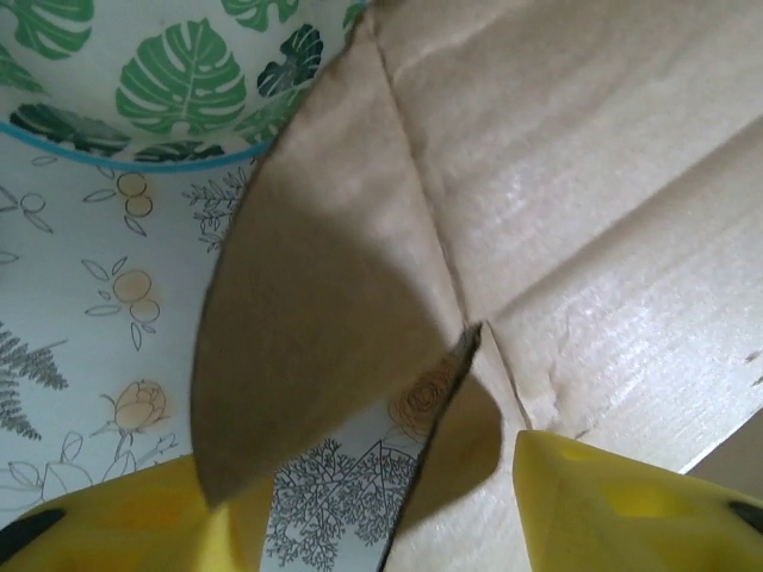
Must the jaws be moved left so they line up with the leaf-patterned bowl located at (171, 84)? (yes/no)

Yes

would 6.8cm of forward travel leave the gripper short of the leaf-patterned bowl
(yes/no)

Yes

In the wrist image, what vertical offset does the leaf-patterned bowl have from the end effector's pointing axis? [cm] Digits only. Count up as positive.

6.5

